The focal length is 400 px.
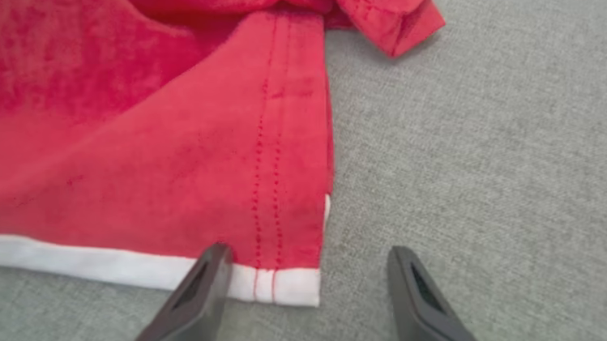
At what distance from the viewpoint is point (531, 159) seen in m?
0.123

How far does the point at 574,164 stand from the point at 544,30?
7.1cm

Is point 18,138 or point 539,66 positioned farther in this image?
point 539,66

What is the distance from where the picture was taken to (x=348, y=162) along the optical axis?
12.1 centimetres

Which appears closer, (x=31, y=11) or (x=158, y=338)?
(x=158, y=338)

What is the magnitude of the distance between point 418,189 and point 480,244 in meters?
0.023

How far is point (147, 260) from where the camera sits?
102 mm

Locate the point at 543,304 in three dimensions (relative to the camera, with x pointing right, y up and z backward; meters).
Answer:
(0.062, -0.035, -0.099)

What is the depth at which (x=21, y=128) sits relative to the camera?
4.67 inches

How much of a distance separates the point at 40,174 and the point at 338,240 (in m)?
0.078

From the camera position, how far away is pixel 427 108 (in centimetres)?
13.4

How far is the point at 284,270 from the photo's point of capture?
0.100 metres

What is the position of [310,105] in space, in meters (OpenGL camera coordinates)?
(0.002, 0.018, -0.115)

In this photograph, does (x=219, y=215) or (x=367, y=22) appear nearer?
(x=219, y=215)

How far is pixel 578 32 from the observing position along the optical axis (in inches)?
6.49

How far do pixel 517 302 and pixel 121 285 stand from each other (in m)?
0.102

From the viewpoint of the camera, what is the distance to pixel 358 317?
0.320ft

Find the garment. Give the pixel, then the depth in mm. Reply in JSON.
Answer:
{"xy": [80, 95], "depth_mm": 123}
